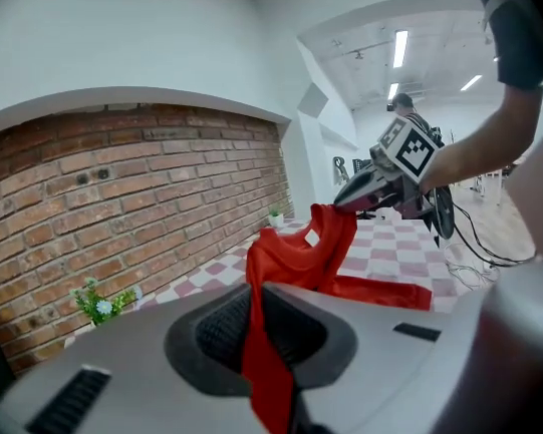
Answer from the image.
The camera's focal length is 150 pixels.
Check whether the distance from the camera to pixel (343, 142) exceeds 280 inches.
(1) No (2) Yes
1
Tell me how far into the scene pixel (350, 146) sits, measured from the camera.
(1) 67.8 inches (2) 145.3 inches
2
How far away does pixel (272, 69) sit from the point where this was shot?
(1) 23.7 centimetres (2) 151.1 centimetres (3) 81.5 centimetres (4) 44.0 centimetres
3
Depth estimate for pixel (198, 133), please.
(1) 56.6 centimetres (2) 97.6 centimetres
1
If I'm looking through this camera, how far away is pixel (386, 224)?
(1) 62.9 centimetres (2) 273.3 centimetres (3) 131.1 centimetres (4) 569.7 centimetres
1
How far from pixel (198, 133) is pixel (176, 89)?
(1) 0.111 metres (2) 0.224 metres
2
